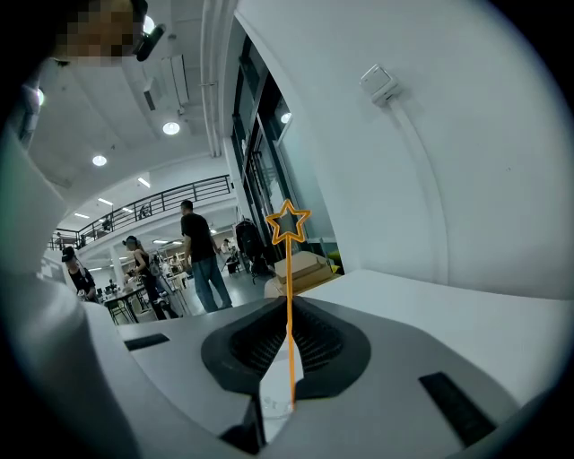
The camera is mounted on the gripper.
the spot at (x=256, y=134) range from camera:
182 cm
the spot at (x=382, y=242) depth (from camera):
36 cm
depth order the spot at (x=236, y=116) vs the spot at (x=176, y=238) - farther:
The spot at (x=176, y=238)
how much farther the spot at (x=213, y=182) is than the spot at (x=313, y=114):
375 cm
